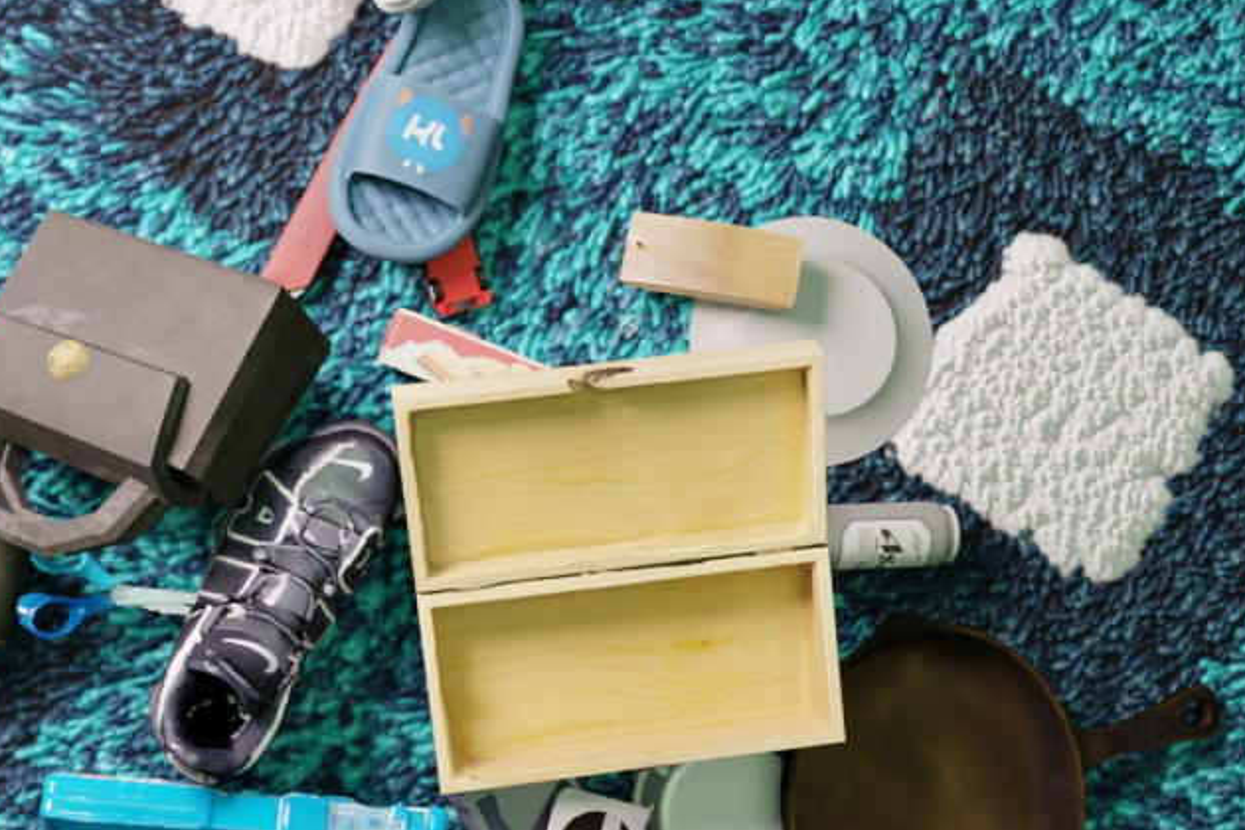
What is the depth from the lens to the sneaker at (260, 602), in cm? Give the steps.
Edges: (366, 421), (173, 765)
True size across the line of sight ≈ 23.9 cm
Apparent size = sqrt((366 - 173)^2 + (765 - 421)^2) = 394 px
Focal length ≈ 1810 px
Distance = focal length * true size / apparent size = 1810 * 23.9 / 394 = 109.8 cm
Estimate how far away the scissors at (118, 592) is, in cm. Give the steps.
Edges: (15, 605), (198, 597)
True size across the line of sight ≈ 11.6 cm
Apparent size = sqrt((198 - 15)^2 + (605 - 597)^2) = 183 px
Distance = focal length * true size / apparent size = 1810 * 11.6 / 183 = 114.7 cm
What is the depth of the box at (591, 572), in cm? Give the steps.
Edges: (413, 584), (827, 538)
True size across the line of sight ≈ 24.6 cm
Apparent size = sqrt((827 - 413)^2 + (584 - 538)^2) = 417 px
Distance = focal length * true size / apparent size = 1810 * 24.6 / 417 = 106.8 cm
